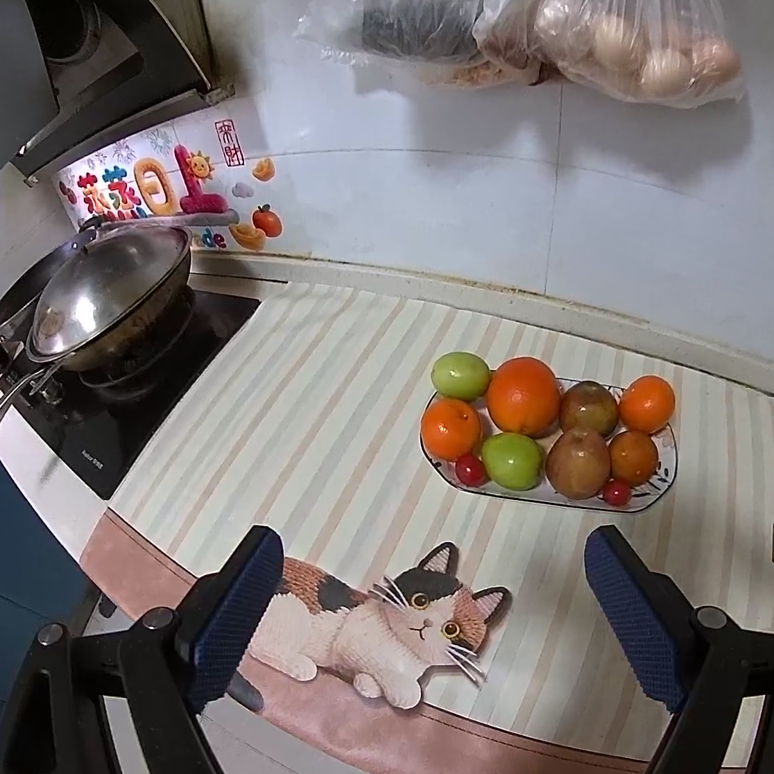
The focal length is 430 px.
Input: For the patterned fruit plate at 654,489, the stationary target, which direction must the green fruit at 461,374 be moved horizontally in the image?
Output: Right.
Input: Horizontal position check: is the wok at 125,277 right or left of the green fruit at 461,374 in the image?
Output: Left.
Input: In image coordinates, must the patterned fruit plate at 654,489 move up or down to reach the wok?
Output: Up.
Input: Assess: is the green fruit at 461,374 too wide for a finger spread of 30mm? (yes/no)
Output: Yes.
